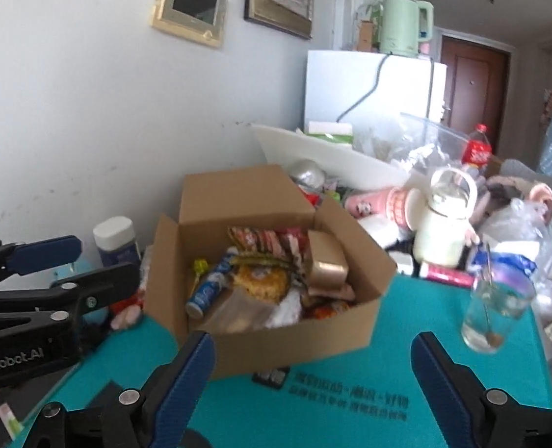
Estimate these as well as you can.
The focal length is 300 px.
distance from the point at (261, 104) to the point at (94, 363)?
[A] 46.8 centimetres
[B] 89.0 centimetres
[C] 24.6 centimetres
B
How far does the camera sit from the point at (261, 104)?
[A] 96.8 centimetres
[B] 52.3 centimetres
A
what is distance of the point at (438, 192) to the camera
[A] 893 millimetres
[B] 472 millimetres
B
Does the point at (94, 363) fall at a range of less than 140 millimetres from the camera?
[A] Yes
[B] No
B
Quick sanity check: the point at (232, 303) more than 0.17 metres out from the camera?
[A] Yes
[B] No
A
